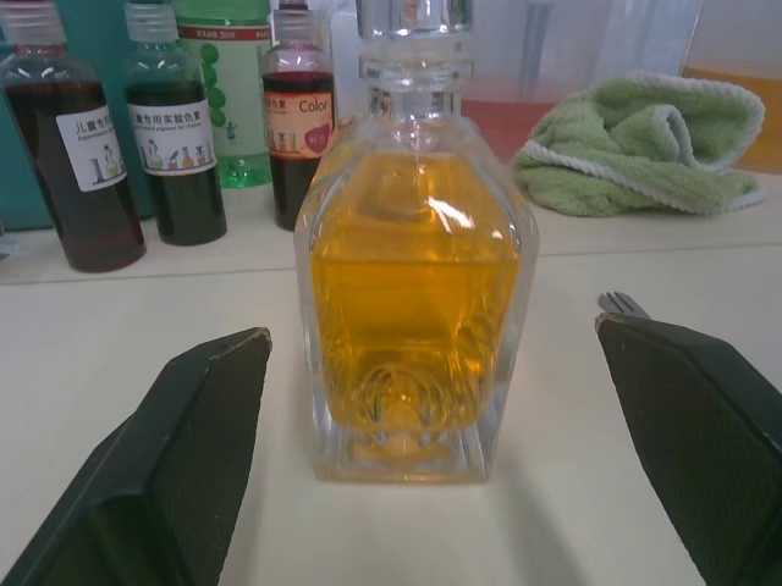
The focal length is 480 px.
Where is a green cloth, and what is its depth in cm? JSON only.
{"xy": [644, 141], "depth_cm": 31.1}
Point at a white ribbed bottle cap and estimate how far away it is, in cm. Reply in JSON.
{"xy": [150, 21], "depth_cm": 22.5}
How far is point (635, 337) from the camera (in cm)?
8.4
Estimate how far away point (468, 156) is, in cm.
11.9
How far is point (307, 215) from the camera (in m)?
0.111
